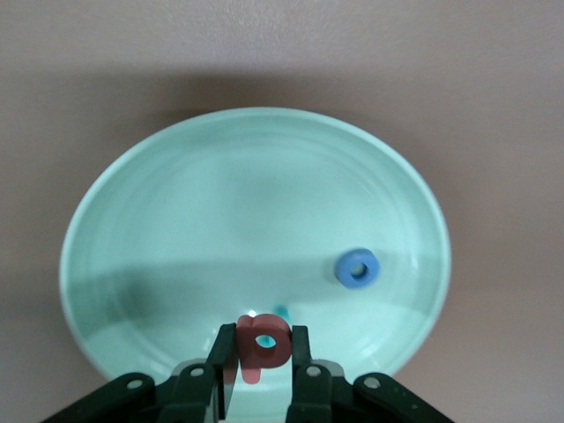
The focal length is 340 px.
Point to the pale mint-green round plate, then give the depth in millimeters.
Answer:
[220, 186], 169 millimeters

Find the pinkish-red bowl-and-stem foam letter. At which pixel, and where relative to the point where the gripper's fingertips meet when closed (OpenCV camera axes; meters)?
(263,342), offset (0.001, -0.006, -0.012)

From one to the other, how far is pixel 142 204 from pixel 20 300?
0.098m

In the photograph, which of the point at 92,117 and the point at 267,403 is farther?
the point at 267,403

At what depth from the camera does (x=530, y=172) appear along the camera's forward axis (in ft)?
0.635

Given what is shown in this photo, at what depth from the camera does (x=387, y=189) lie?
17.6 centimetres

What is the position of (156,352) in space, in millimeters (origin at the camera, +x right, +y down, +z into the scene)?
(-75, 80, 197)

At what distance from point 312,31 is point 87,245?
140 millimetres

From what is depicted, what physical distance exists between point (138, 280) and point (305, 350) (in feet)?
0.330

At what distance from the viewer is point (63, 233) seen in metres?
0.176

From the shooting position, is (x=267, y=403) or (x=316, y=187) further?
(x=267, y=403)

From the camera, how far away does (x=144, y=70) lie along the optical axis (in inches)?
5.85

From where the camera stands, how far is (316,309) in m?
0.209

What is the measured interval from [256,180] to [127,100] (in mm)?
69

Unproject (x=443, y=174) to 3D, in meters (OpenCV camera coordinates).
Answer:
(0.088, -0.023, 0.187)

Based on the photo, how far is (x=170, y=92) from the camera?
15.4 centimetres

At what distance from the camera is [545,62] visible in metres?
0.168

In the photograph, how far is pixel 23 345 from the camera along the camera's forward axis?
202 millimetres

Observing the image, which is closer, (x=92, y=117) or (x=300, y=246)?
(x=92, y=117)
